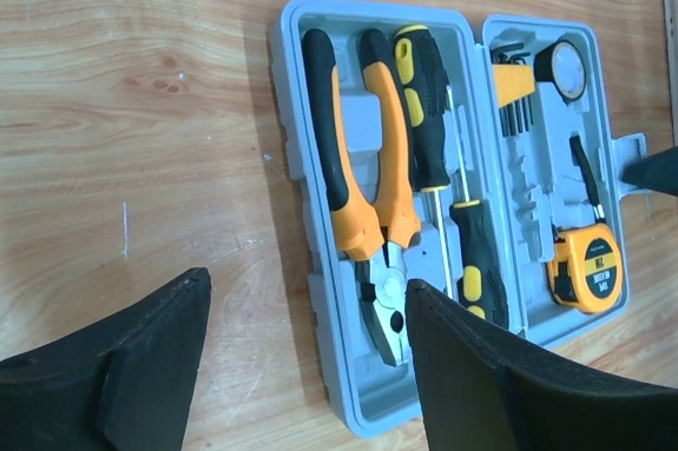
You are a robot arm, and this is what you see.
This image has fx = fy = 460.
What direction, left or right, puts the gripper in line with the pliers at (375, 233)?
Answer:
Looks like right.
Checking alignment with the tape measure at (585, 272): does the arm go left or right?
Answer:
It's right for the tape measure at (585, 272).
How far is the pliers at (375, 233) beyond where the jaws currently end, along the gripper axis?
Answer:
Roughly 53 millimetres ahead of the tips.
